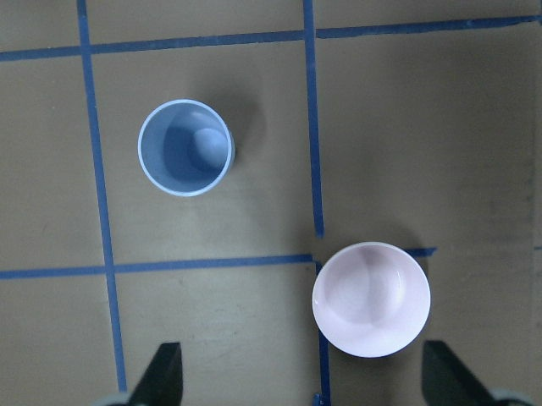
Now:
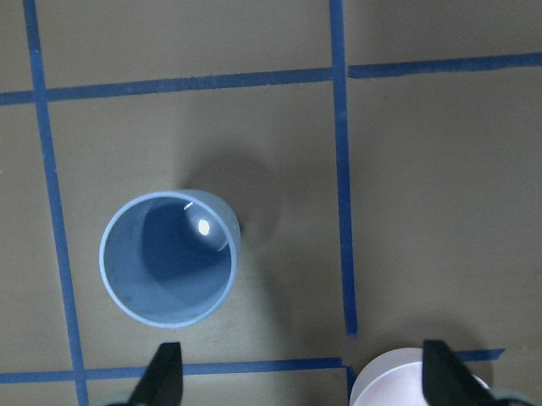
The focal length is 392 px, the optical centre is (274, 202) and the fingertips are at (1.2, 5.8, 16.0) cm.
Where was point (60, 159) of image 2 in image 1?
[99, 98]
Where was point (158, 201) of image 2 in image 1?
[176, 119]
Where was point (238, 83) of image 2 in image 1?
[234, 41]
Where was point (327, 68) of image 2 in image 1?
[300, 30]
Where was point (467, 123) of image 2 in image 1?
[405, 73]
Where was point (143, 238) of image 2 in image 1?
[164, 148]
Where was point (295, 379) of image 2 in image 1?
[276, 271]
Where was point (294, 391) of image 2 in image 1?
[275, 280]
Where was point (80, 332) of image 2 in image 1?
[111, 234]
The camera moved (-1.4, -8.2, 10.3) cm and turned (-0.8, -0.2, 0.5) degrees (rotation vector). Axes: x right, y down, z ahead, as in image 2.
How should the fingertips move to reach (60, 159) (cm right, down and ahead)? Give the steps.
Same point in image 1: (99, 98)
Lens distortion: small
With the camera's turn undone = (99, 98) rotated by (0.8, 0.2, -0.5) degrees = (99, 94)
Parallax in y = 94 - 159 = -65 px
Pixels from centre = 94 - 202 = -108 px
Depth = (focal length × move down - pixels from centre × move ahead) / parallax = (392 × (-8.2) - (-108) × 10.3) / (-65) = (-3214.4 - (-1112.4)) / (-65) = -2102 / (-65) = 32.3 cm
Right of the camera = (x - centre x) × depth / focal length = (60 - 274) × 32.3 / 392 = -17.6 cm
Down from the camera = (y - centre y) × depth / focal length = (159 - 202) × 32.3 / 392 = -3.5 cm
From the fingertips = (right, down, depth) - fingertips = (-17.6, -3.5, 32.3) - (1.2, 5.8, 16.0) = (-18.8, -9.3, 16.3) cm
Is that point where the fingertips would close? no
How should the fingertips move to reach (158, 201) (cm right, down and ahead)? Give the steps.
Same point in image 1: (176, 119)
Lens distortion: small
With the camera's turn undone = (176, 119) rotated by (0.8, 0.2, -0.5) degrees = (176, 114)
Parallax in y = 114 - 201 = -87 px
Pixels from centre = 114 - 202 = -88 px
Depth = (focal length × move down - pixels from centre × move ahead) / parallax = (392 × (-8.2) - (-88) × 10.3) / (-87) = (-3214.4 - (-906.4)) / (-87) = -2308 / (-87) = 26.5 cm
Right of the camera = (x - centre x) × depth / focal length = (158 - 274) × 26.5 / 392 = -7.8 cm
Down from the camera = (y - centre y) × depth / focal length = (201 - 202) × 26.5 / 392 = -0.1 cm
From the fingertips = (right, down, depth) - fingertips = (-7.8, -0.1, 26.5) - (1.2, 5.8, 16.0) = (-9.0, -5.9, 10.5) cm
Is that point where the fingertips would close? no
